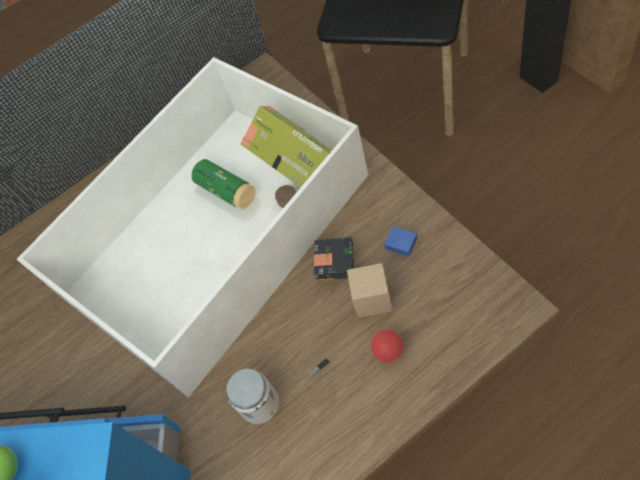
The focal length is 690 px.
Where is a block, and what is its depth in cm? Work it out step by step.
Pixel: (400, 241)
Edge pixels: (387, 237), (414, 245)
Size in pixels = sqrt((414 - 387)^2 + (245 - 237)^2) = 28 px
True size ≈ 5.6 cm
Distance from the camera = focal length * true size / size in pixels = 690 * 5.6 / 28 = 138.0 cm
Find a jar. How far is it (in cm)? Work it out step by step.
Pixel: (252, 396)
Edge pixels: (237, 411), (267, 381)
Size in pixels = sqrt((267 - 237)^2 + (411 - 381)^2) = 42 px
True size ≈ 7.3 cm
Distance from the camera = focal length * true size / size in pixels = 690 * 7.3 / 42 = 119.9 cm
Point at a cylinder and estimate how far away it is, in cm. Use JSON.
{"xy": [284, 195], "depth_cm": 149.4}
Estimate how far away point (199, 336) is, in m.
1.256
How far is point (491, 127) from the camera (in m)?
2.434
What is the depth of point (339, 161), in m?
1.374
